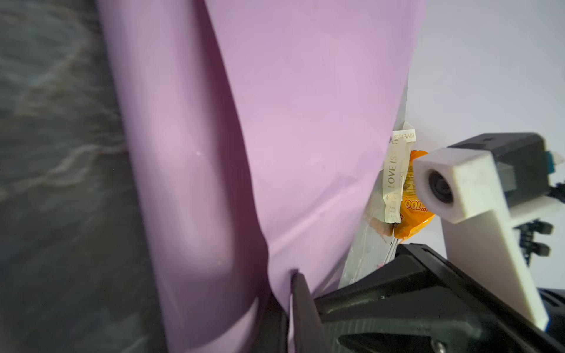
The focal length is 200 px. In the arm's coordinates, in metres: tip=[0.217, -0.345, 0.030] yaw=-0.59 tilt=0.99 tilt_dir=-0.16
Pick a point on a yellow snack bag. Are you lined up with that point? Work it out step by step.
Yellow snack bag: pixel (416, 216)
Going straight down, the gripper lands at: (264, 278)
Offset right in the image ≈ 0.405 m
Offset up in the image ≈ -0.065 m (measured in the arm's xy plane; from this camera angle, the point appears above the landing spot)
Image right, in the arm's axes = (cos(yaw), sin(yaw)) = (cos(-0.59), sin(-0.59)) = (0.831, -0.556)
Image up, in the arm's axes = (-sin(yaw), cos(yaw)) = (0.556, 0.831)
Move = offset right × image right + offset up × image up = 0.405 × (0.831, -0.556) + (-0.065) × (0.556, 0.831) = (0.300, -0.279) m
Target = tip + move = (0.217, -0.345) + (0.300, -0.279) = (0.517, -0.624) m
Length of the move = √(0.300² + (-0.279)²) = 0.410 m
Lined up (within 0.02 m)? 0.410 ≥ 0.02, so no
